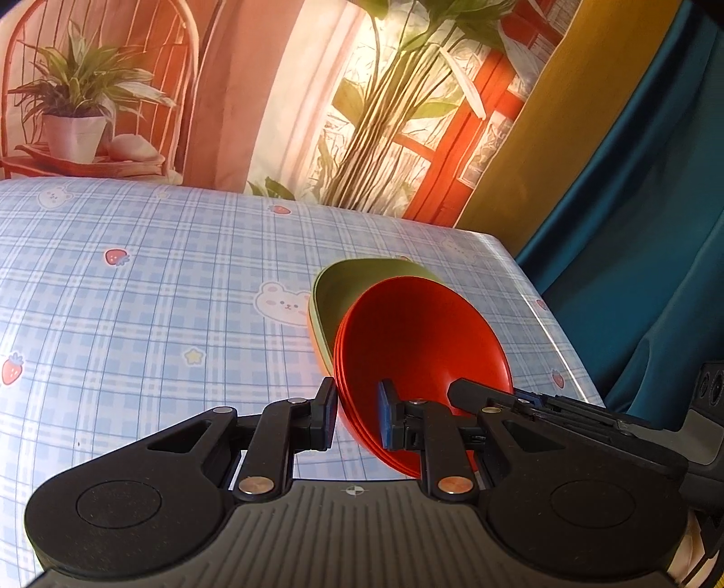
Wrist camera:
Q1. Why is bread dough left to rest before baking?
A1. Resting gives the yeast time to make gas, so the dough rises and the bread turns out lighter.

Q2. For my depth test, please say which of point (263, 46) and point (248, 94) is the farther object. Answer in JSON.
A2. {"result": "point (248, 94)"}

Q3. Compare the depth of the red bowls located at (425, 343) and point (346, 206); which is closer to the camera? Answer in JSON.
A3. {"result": "red bowls located at (425, 343)"}

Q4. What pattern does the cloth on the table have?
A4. It has a blue and white plaid pattern with small strawberries and cartoon bears.

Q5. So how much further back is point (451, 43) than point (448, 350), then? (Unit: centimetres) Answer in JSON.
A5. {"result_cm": 17.2}

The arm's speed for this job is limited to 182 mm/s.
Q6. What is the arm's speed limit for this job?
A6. The arm's speed limit is 182 mm/s.

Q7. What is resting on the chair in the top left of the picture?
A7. It is a leafy green plant in a pale pot.

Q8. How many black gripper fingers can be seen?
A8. Two fingers.

